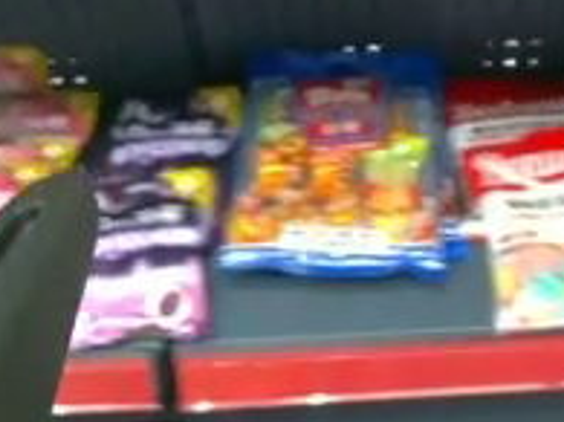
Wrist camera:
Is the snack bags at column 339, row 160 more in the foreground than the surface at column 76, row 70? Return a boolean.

True

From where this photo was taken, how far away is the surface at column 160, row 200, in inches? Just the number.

28.7

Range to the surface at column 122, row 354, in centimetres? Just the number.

64.3

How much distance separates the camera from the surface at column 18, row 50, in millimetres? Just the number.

832

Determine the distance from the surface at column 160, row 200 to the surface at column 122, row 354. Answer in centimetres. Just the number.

13.4

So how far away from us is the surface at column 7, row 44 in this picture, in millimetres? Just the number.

827

